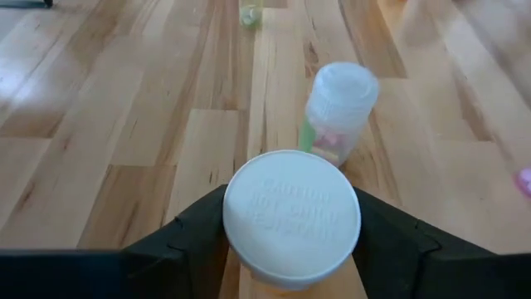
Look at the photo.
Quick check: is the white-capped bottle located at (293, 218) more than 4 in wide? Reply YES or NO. NO
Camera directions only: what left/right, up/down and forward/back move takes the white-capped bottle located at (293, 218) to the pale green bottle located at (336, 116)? 1.0 in right, then 1.5 in up, then 1.8 in forward
